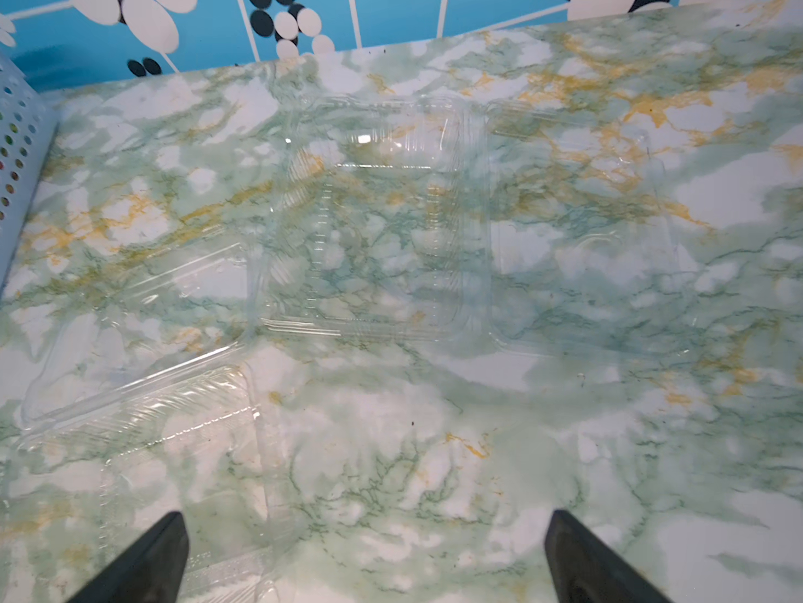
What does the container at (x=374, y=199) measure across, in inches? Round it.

7

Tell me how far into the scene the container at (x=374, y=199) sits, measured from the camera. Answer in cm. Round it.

31

